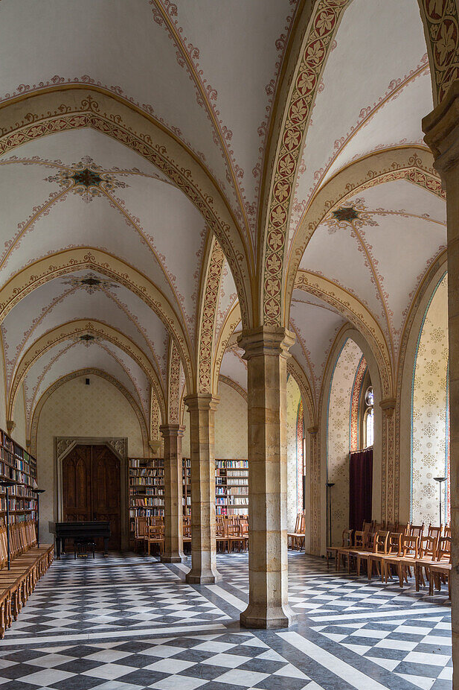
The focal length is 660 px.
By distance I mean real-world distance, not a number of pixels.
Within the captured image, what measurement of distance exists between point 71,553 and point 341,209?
13010 mm

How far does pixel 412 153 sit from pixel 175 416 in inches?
331

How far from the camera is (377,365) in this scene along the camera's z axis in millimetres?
13299

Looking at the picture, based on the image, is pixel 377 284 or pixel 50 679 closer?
pixel 50 679

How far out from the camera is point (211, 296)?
10794 mm

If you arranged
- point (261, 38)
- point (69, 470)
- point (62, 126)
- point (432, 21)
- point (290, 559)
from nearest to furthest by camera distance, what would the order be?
1. point (432, 21)
2. point (261, 38)
3. point (62, 126)
4. point (290, 559)
5. point (69, 470)

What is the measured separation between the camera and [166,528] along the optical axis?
47.9 ft

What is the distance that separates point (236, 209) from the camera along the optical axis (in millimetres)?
7688

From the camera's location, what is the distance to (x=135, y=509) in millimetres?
19834

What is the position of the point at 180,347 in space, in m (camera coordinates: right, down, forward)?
(-0.87, 0.05, 11.63)

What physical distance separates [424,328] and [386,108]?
562 cm

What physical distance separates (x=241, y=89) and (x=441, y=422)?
7.96 meters

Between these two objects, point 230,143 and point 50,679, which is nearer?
point 50,679

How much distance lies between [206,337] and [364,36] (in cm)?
589

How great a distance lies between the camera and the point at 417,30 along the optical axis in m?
6.38

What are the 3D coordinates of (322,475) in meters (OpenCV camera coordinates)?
(2.31, 3.25, 16.29)

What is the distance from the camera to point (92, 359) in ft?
65.4

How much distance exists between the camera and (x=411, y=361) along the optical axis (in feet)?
40.8

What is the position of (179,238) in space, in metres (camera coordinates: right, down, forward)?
(-0.80, -1.70, 10.59)

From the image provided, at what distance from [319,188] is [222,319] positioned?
3.97 meters

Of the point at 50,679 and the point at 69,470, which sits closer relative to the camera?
the point at 50,679

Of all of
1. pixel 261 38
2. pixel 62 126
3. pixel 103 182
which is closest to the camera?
pixel 261 38

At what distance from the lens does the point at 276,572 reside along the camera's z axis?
284 inches
